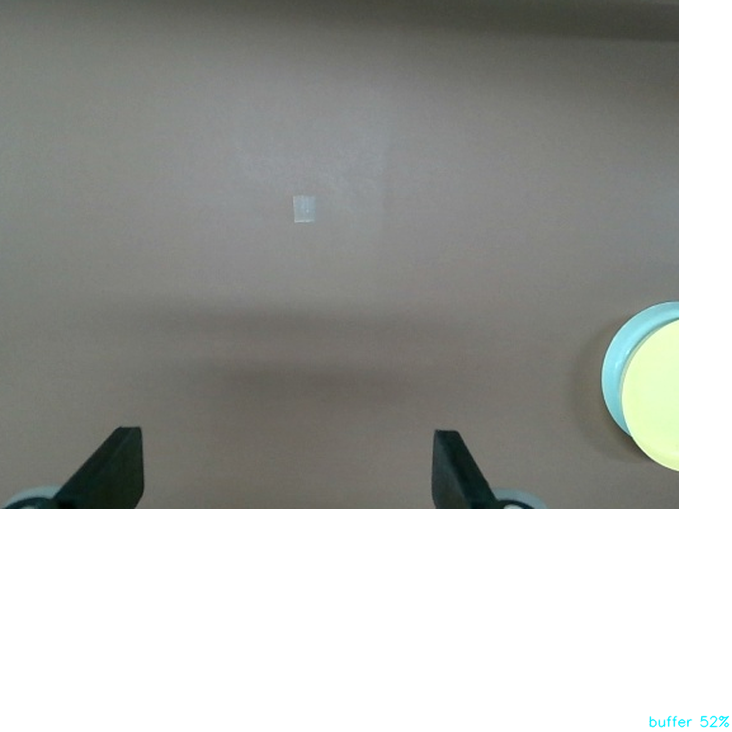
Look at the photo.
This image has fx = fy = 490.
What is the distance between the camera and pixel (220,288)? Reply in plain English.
Maybe 56.9cm.
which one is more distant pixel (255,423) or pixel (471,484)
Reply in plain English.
Probably pixel (255,423).
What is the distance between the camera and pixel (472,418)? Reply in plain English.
That's 60.0cm.
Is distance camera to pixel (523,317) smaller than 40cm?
no
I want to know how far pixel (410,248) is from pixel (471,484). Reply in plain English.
46.9cm
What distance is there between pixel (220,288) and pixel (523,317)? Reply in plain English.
Approximately 36.1cm.
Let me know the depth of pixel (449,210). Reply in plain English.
It's 58.0cm away.
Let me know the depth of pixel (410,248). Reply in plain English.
About 58.0cm from the camera.
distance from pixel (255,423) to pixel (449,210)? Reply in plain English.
That's roughly 34.1cm.
